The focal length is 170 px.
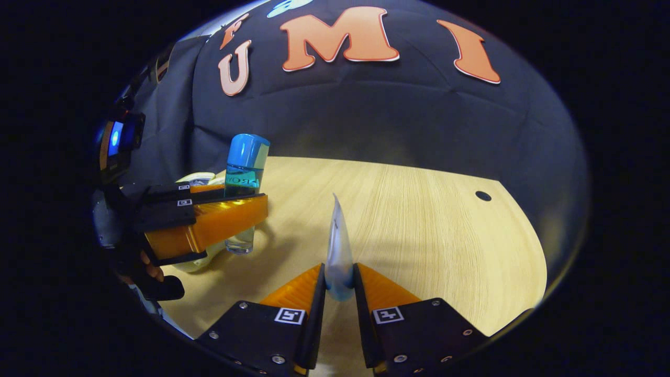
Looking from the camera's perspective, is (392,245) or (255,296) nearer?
(255,296)

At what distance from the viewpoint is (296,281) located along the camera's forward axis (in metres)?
0.106

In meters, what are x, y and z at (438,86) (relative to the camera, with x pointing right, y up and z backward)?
(0.255, 0.310, -0.281)

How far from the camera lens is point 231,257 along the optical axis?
236 mm

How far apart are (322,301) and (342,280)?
2.8 cm

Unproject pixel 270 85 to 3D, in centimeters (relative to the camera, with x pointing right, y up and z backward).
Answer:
(-23.0, 42.0, -42.5)

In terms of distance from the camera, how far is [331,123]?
47.6cm

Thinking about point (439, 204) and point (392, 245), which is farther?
point (439, 204)

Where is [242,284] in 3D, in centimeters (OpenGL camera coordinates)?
(-14.5, -15.5, -19.1)

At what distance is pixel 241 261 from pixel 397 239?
268 mm

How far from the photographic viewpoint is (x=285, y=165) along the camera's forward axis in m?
0.570

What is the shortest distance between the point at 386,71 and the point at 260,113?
0.466 metres

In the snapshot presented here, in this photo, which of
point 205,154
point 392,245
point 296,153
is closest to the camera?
point 392,245

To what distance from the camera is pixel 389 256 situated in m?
0.235

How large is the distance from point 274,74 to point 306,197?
0.478 meters

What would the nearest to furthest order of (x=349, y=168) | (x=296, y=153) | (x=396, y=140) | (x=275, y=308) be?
1. (x=275, y=308)
2. (x=396, y=140)
3. (x=349, y=168)
4. (x=296, y=153)

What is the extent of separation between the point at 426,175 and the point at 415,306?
1.499ft

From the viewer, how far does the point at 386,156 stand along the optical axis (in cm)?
49.9

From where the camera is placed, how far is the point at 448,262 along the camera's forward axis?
0.662 ft

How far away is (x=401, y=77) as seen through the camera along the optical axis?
30.5 cm

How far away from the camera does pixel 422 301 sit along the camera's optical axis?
64 millimetres

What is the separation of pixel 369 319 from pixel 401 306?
0.018 metres

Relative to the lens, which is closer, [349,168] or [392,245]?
[392,245]
